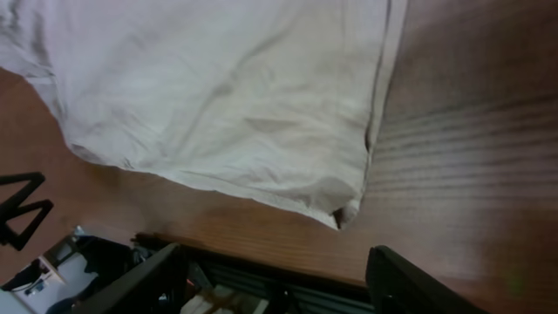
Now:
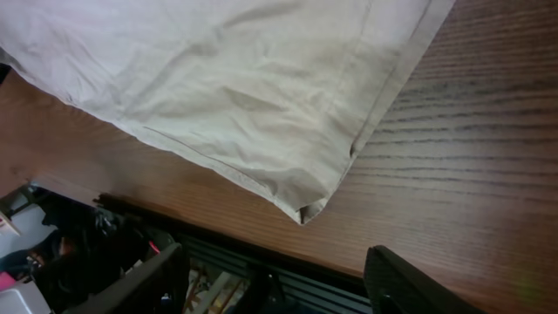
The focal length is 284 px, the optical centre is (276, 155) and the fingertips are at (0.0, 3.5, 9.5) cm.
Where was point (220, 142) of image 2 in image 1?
[253, 170]
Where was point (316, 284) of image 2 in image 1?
[326, 297]
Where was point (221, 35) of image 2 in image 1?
[235, 74]
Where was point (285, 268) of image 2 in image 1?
[299, 284]
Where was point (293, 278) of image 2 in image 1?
[308, 294]
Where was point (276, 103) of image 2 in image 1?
[291, 119]
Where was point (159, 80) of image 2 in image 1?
[193, 127]
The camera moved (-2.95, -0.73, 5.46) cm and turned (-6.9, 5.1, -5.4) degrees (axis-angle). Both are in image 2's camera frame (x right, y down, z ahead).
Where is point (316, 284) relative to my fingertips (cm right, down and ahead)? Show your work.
In image 1: (326, 297)
Lens distortion: small
With the camera's turn undone = (326, 297) rotated by (6.9, -5.1, 5.4) degrees = (287, 258)
Disparity in x = 287 - 316 = -29 px
Pixels from centre = 287 - 276 = 11 px
Depth = (focal length * move right - pixels from centre * move ahead) / disparity = (284 * (-2.95) - 11 * 5.46) / (-29) = (-837.8 - 60.06) / (-29) = -897.86 / (-29) = 31.0 cm
Right of the camera = (x - centre x) * depth / focal length = (316 - 276) * 31.0 / 284 = 4.4 cm
Down from the camera = (y - centre y) * depth / focal length = (284 - 155) * 31.0 / 284 = 14.1 cm
Offset = (right, down, depth) - fingertips = (4.4, 14.1, 31.0) - (0.0, 3.5, 9.5) = (4.4, 10.6, 21.5) cm
Would closing now pinch that exact spot? no
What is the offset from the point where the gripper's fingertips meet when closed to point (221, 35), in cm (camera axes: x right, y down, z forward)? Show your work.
In image 1: (235, 74)
Lens distortion: small
With the camera's turn undone = (235, 74) rotated by (6.9, -5.1, 5.4) degrees = (216, 29)
Disparity in y = 29 - 35 = -6 px, too small to triangulate
Depth ≈ 21.3 cm
Right of the camera = (x - centre x) * depth / focal length = (221 - 276) * 21.3 / 284 = -4.1 cm
Down from the camera = (y - centre y) * depth / focal length = (35 - 155) * 21.3 / 284 = -9.0 cm
Offset = (right, down, depth) - fingertips = (-4.1, -9.0, 21.3) - (0.0, 3.5, 9.5) = (-4.1, -12.5, 11.8) cm
Would closing now pinch that exact spot? no
